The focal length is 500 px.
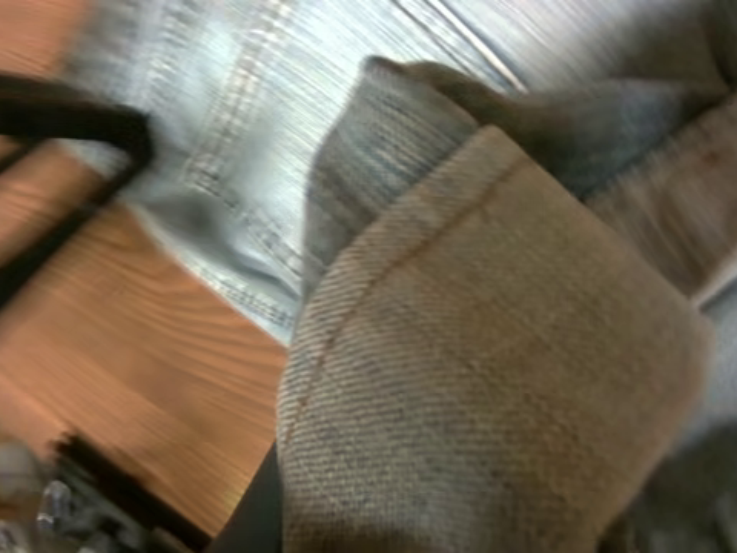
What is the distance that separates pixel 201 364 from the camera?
12.69 inches

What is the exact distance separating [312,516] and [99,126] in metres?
0.111

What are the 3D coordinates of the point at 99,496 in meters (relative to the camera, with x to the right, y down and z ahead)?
(-0.208, 0.170, 0.364)

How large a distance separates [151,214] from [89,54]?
109 millimetres

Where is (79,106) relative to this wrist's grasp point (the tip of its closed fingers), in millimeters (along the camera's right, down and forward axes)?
(-62, -77, 22)

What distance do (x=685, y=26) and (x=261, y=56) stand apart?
0.176 meters

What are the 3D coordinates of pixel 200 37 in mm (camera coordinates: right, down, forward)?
(-90, -128, 257)

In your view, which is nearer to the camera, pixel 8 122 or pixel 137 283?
pixel 8 122

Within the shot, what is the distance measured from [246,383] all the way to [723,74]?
0.274 meters

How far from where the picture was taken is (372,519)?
61mm

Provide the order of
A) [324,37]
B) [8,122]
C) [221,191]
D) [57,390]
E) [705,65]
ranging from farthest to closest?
1. [57,390]
2. [221,191]
3. [324,37]
4. [705,65]
5. [8,122]

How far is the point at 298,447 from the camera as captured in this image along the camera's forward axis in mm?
73

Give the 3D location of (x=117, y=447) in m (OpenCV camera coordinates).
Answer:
(-0.202, 0.138, 0.382)

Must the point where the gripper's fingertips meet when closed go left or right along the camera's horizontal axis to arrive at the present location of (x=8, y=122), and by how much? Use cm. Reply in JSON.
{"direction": "left", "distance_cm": 7.2}

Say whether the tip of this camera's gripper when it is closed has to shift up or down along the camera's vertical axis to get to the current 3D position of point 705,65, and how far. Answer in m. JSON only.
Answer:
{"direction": "up", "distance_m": 0.108}

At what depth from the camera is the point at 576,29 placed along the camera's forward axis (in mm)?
198

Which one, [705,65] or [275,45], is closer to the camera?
[705,65]

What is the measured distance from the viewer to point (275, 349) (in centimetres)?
29.4

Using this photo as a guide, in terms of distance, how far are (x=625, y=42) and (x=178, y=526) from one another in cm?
40.0

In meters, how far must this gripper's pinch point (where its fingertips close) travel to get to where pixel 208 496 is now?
0.305

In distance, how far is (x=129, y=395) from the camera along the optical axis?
0.360 m

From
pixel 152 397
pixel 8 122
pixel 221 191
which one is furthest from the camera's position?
pixel 152 397

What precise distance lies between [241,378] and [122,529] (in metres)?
0.170

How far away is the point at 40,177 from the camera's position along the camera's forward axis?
1.121 feet

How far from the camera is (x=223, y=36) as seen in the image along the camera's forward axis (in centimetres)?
25.1

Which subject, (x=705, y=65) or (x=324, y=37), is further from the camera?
(x=324, y=37)

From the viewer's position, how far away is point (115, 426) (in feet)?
1.235
